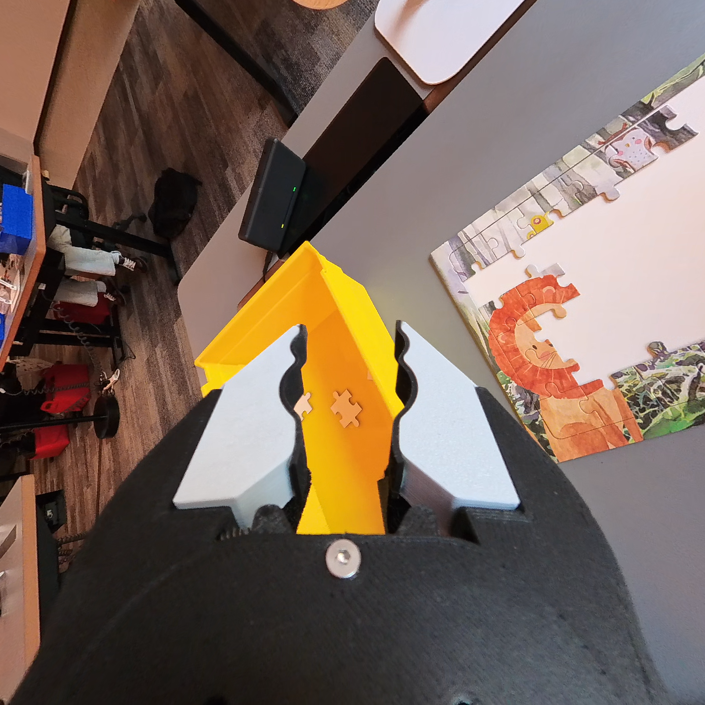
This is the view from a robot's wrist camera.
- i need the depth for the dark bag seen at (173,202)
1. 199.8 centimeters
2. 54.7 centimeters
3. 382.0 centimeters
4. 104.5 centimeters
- 1.
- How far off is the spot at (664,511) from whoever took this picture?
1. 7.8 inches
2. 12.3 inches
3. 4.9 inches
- 1.
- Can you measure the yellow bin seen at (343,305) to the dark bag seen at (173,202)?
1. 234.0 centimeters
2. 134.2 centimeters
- 1.
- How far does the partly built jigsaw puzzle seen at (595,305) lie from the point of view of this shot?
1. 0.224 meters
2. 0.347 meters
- 1.
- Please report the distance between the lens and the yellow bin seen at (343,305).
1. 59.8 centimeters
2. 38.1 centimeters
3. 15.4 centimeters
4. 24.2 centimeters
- 4.
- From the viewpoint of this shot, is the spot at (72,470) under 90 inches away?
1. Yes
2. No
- 2.
